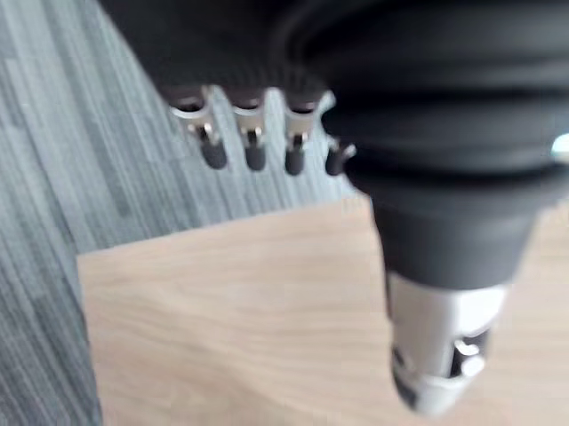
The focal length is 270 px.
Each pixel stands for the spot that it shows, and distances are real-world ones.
Input: Determine the distance from the spot at (547, 412) to the spot at (224, 250).
Output: Approx. 23.5 cm.
Input: Determine the distance from the spot at (237, 338) to the spot at (71, 143).
Output: Approx. 57.0 cm.
Input: Determine the distance from the spot at (6, 164) to the spot at (192, 248).
Output: Approx. 45.6 cm.
Input: At what distance from the camera does the spot at (192, 248) appear?
Output: Approx. 27.9 cm.
Input: Say which is more distant from the camera: the spot at (224, 250) or the spot at (71, 143).
Output: The spot at (71, 143).
